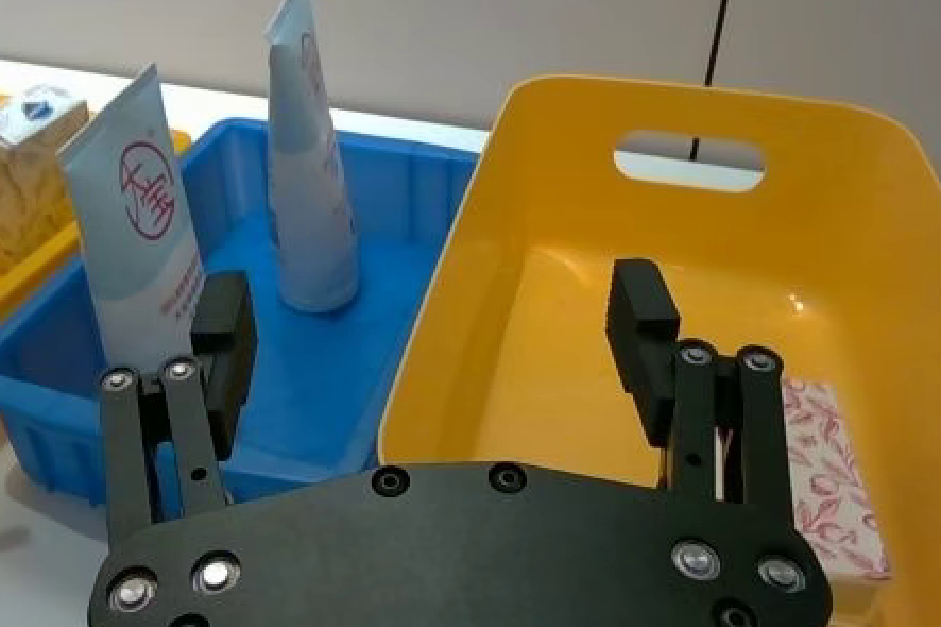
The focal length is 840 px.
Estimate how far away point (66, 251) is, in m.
0.398
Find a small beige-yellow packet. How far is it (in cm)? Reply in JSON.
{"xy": [22, 181], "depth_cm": 42.4}
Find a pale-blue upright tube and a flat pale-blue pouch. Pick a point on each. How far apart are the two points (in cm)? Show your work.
Pale-blue upright tube: pixel (309, 185), depth ≈ 39.6 cm
Flat pale-blue pouch: pixel (141, 241), depth ≈ 30.7 cm
Offset in the image plane ≈ 5.6 cm
Depth offset = 39.6 − 30.7 = 8.9 cm
Straight-line distance = √(offset in the image plane² + depth offset²) = √(5.6² + 8.9²) = 10.5 cm
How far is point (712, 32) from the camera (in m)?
0.507
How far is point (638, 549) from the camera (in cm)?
10.9
